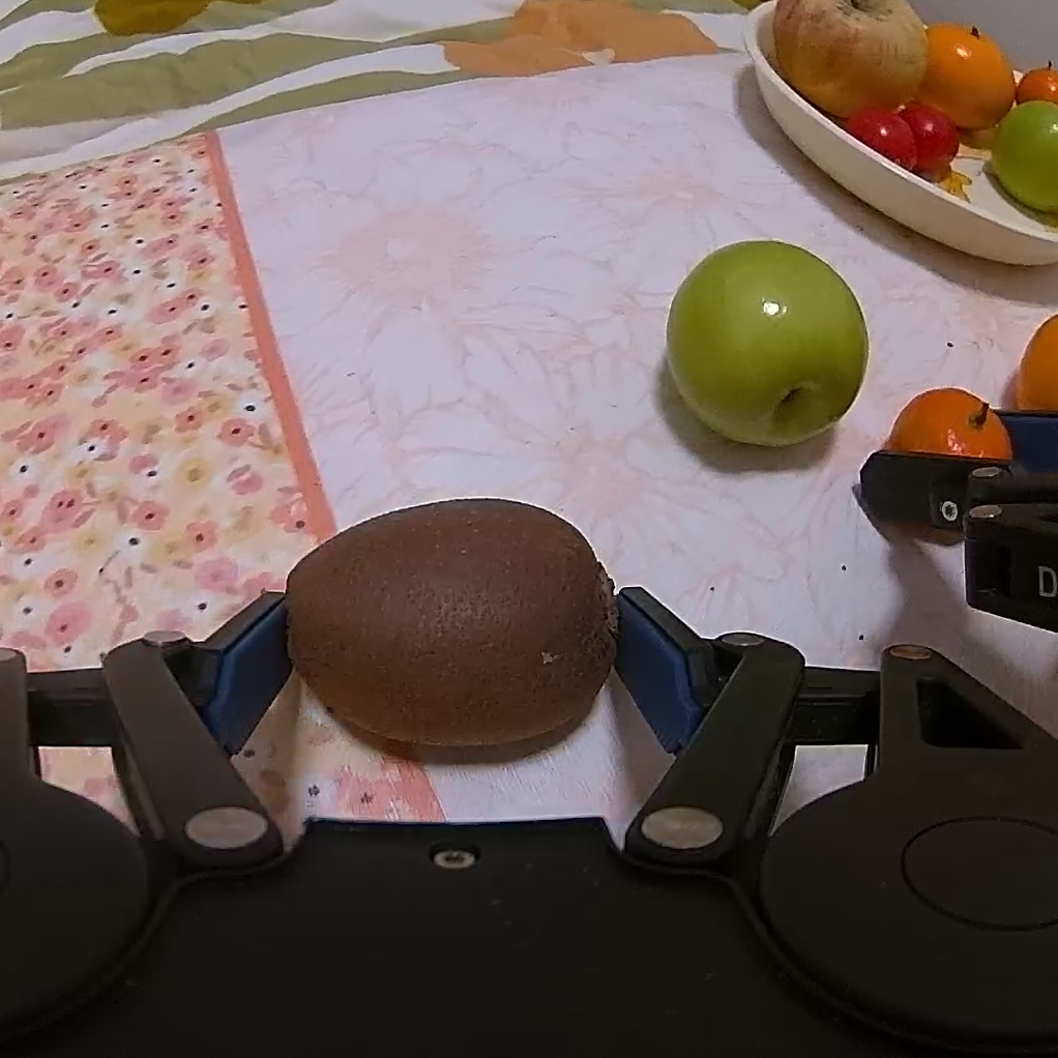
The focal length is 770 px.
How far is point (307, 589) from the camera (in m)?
0.140
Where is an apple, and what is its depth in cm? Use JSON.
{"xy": [769, 345], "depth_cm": 17.2}
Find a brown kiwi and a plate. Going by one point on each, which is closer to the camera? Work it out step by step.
Brown kiwi: pixel (465, 620), depth ~ 13.1 cm
Plate: pixel (965, 209), depth ~ 22.3 cm
Compare the depths: 13.1 < 22.3
Closer to the camera: brown kiwi
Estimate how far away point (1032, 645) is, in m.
0.166
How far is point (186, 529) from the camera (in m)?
0.186
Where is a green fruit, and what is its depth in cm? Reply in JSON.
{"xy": [1039, 153], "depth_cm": 25.4}
